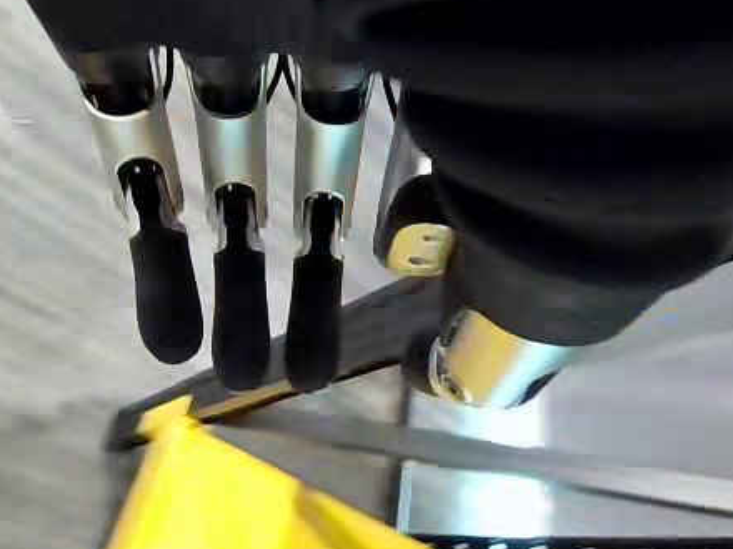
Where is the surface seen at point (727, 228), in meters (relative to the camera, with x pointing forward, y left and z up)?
(0.072, -0.049, 0.006)

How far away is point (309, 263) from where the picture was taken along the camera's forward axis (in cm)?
13.7

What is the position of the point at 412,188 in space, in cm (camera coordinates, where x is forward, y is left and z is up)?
(15.6, -1.4, 2.6)

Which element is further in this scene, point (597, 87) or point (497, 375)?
point (497, 375)

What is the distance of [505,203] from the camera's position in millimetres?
82

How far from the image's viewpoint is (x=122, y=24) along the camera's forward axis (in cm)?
7.6

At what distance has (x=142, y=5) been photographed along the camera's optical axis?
71 mm

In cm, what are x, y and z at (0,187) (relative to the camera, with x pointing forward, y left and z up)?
(59.8, 44.4, 10.5)

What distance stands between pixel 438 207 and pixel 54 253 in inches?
23.80

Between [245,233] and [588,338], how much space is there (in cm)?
9.7

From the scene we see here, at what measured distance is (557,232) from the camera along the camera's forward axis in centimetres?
8.2

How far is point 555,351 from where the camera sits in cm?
13.8

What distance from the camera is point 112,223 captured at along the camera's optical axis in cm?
66.0

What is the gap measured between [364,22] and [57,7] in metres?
0.05

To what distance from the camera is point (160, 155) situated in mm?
120

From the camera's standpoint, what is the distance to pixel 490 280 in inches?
4.65

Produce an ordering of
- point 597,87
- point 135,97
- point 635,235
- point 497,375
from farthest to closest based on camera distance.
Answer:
point 497,375 > point 135,97 > point 635,235 > point 597,87

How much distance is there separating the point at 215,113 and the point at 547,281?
88 mm

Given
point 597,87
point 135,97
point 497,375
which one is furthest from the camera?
point 497,375

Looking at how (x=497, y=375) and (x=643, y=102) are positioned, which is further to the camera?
(x=497, y=375)

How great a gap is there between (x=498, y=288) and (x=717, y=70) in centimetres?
7.2

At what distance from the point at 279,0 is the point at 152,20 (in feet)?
0.07
